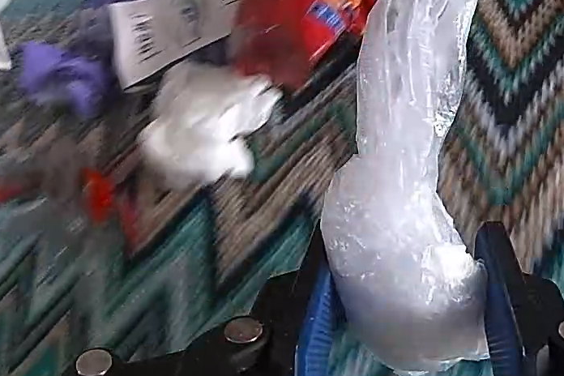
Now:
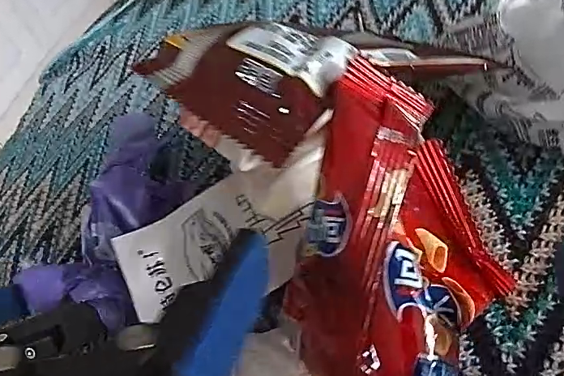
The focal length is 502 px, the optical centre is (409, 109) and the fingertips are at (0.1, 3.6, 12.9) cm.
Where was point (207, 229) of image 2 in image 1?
[188, 0]
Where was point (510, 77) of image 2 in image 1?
out of view
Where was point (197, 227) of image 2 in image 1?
[181, 0]
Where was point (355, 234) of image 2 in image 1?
out of view
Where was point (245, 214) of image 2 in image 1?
out of view
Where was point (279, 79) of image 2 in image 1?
out of view
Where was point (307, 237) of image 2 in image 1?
out of view
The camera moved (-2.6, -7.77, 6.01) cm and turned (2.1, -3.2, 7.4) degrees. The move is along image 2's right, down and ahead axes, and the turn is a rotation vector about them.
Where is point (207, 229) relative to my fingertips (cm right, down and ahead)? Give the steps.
Match in image 1: (188, 0)
Lens distortion: too large to triangulate
Depth by eye ≈ 17.3 cm
Right of the camera ≈ -7.6 cm
Down from the camera ≈ 4.5 cm
From the fingertips = (right, down, depth) - fingertips = (-7.6, 4.5, 17.3) - (0.1, 3.6, 12.9) = (-7.7, 0.9, 4.4) cm
Between the fingers? no
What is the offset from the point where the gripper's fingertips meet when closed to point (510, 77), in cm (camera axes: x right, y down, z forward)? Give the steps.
Match in image 1: out of view, so can't triangulate
Depth by eye ≈ 18.3 cm
Right of the camera = (x - centre x) × depth / focal length = (510 - 409) × 18.3 / 502 = 3.7 cm
Down from the camera = (y - centre y) × depth / focal length = (77 - 109) × 18.3 / 502 = -1.2 cm
From the fingertips = (right, down, depth) - fingertips = (3.7, -1.2, 18.3) - (0.1, 3.6, 12.9) = (3.6, -4.8, 5.4) cm
Between the fingers? no
